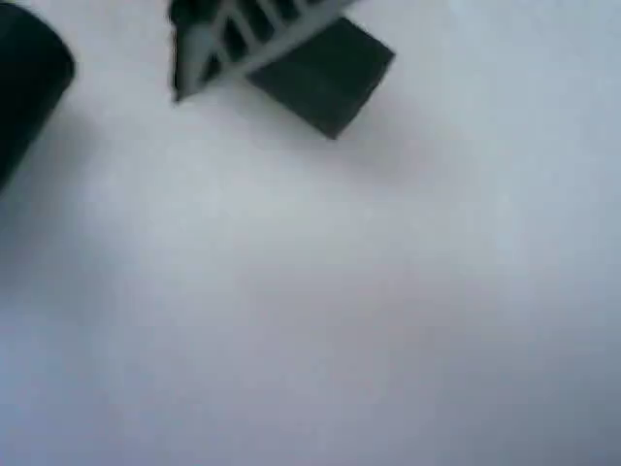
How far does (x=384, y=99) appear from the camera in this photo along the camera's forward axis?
15.5 centimetres

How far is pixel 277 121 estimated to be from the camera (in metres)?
0.159

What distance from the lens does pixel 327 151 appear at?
0.532 ft

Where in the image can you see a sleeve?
(325,82)
